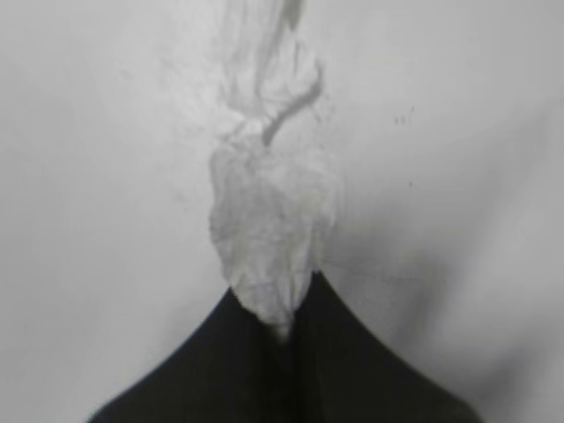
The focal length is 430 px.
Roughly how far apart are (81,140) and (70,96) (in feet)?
0.056

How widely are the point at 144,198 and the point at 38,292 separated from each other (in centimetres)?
6.1

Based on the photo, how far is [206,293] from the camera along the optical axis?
17.9 centimetres

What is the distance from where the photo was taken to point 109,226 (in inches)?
6.97

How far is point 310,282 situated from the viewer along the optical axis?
9.9 centimetres

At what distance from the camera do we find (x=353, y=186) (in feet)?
0.566

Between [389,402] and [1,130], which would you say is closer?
[389,402]

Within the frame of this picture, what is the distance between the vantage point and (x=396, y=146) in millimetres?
170

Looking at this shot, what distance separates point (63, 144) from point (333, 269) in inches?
4.65

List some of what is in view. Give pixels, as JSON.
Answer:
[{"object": "crumpled wad", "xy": [270, 229]}]

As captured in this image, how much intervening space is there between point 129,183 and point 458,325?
0.146 meters

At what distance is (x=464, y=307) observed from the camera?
178 mm

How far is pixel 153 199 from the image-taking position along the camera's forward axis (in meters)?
0.175

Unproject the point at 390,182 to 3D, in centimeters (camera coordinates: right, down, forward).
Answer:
(4.3, -0.5, 17.2)

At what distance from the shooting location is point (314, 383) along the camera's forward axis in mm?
64

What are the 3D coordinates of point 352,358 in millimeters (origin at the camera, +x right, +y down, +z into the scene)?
(11, 27, 71)

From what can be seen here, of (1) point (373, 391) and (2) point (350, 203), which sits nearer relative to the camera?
(1) point (373, 391)
